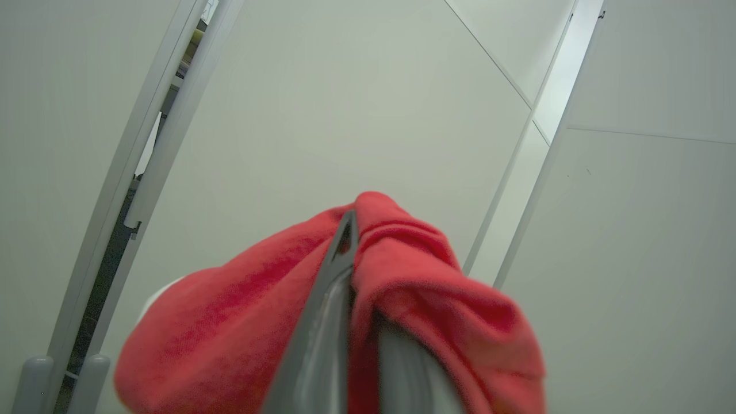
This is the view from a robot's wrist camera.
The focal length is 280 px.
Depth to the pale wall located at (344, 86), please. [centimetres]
62 cm.
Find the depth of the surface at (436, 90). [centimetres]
Maybe 79 cm.
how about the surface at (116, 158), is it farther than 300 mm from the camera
yes
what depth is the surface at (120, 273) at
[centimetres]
The depth is 48 cm.
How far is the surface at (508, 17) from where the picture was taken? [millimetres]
That's 822 mm.
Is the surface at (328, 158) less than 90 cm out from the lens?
yes
